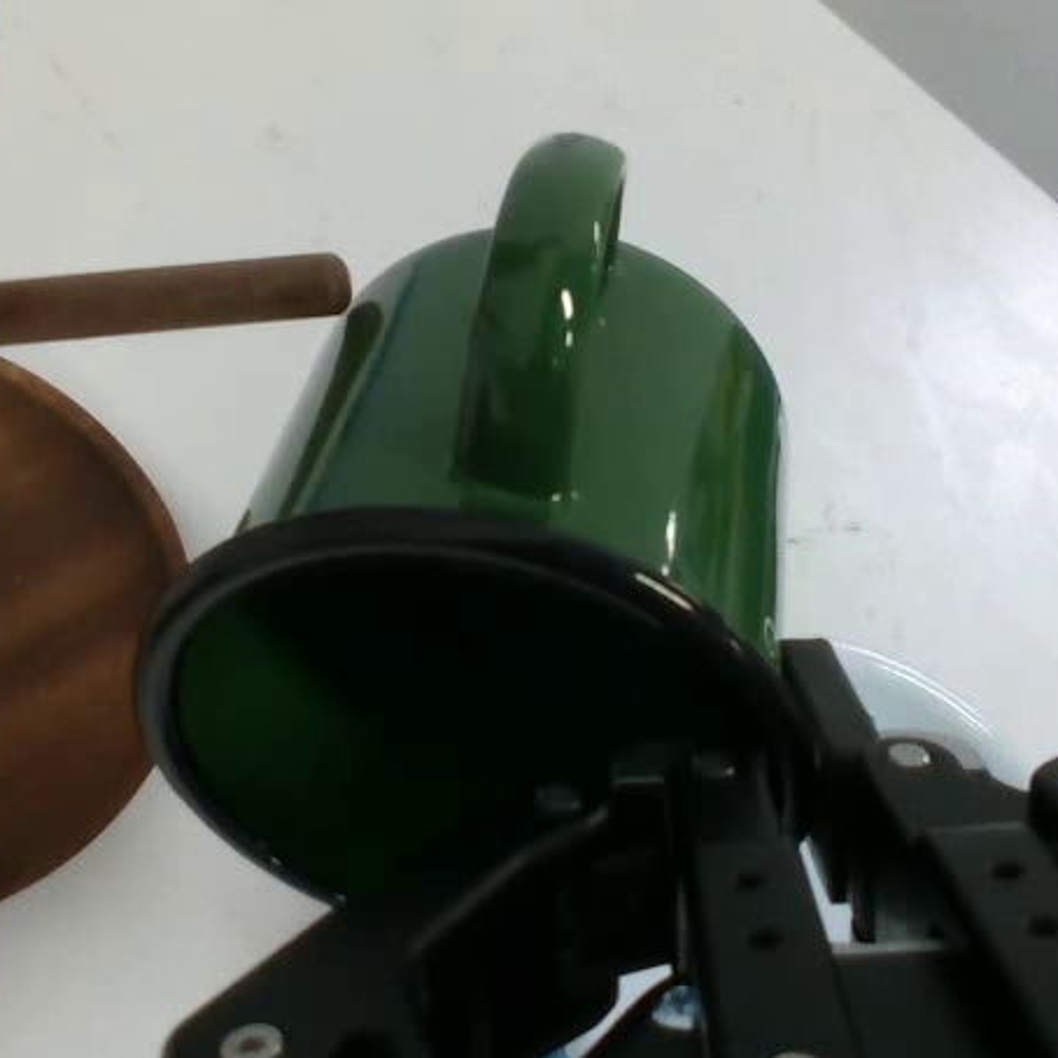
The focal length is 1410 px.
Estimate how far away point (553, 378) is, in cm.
15.2
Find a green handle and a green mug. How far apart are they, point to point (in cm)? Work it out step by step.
Green handle: at (551, 255), depth ≈ 15.7 cm
Green mug: at (385, 625), depth ≈ 22.0 cm
Difference in the image plane ≈ 5.1 cm
Depth difference = 22.0 − 15.7 = 6.3 cm
Distance = √(difference in the image plane² + depth difference²) = √(5.1² + 6.3²) = 8.1 cm
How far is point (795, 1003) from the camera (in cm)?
10.1
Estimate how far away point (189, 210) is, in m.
0.411
